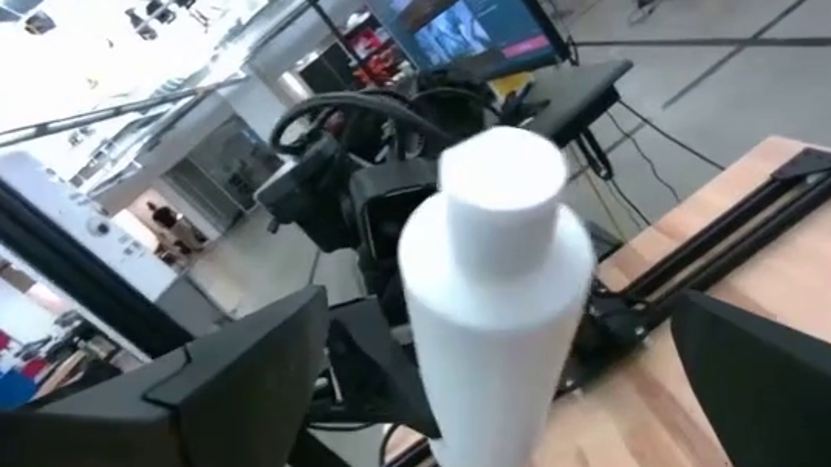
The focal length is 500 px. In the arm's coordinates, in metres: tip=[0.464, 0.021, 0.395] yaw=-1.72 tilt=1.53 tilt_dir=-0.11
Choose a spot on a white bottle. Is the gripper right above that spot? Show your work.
White bottle: pixel (497, 260)
Where the gripper would land: (504, 308)
Gap right in the image ≈ 0.005 m
Gap up in the image ≈ 0.003 m
Image right, in the arm's axes = (cos(yaw), sin(yaw)) = (cos(-1.72), sin(-1.72)) = (-0.149, -0.989)
Image up, in the arm's axes = (-sin(yaw), cos(yaw)) = (0.989, -0.149)
Move = gap right * image right + gap up * image up = 0.005 * (-0.149, -0.989) + 0.003 * (0.989, -0.149) = (0.002, -0.005) m
New position = tip + move = (0.464, 0.021) + (0.002, -0.005) = (0.466, 0.016) m
Distance to move = sqrt(0.002^2 + (-0.005)^2) = 0.005 m
Lined up (within 0.02 m)? 0.005 < 0.02, so yes
